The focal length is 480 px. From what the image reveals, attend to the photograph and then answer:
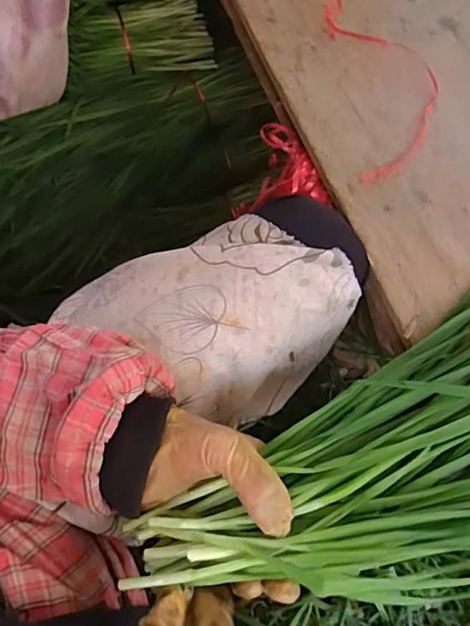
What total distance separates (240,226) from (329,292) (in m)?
0.082

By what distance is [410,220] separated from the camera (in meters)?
0.399

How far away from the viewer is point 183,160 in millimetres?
681

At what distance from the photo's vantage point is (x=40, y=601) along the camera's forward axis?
0.289 meters

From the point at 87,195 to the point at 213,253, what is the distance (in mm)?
378

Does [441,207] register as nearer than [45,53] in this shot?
Yes

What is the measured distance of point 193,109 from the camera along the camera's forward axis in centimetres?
66.7

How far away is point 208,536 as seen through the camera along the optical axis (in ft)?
0.862

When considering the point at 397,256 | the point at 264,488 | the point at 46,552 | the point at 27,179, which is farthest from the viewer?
the point at 27,179

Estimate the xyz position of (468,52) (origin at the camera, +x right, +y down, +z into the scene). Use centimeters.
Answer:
(24.0, -26.8, 48.2)

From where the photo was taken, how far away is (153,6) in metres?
0.620

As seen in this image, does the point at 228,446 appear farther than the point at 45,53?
No

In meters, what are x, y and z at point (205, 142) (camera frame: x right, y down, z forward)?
(-0.043, -0.251, 0.688)

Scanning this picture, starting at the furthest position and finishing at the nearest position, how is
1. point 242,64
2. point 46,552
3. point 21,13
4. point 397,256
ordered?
1. point 242,64
2. point 21,13
3. point 397,256
4. point 46,552

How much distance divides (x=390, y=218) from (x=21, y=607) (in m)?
0.375

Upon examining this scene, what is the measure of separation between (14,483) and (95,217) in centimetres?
42.5

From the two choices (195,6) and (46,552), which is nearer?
(46,552)

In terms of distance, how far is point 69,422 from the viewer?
10.39 inches

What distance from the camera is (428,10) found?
1.648ft

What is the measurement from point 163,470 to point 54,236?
0.443 m

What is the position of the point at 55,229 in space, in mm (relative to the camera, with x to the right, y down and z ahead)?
(-239, -112, 624)

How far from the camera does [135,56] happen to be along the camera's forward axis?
628mm

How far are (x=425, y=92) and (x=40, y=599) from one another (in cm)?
51.2
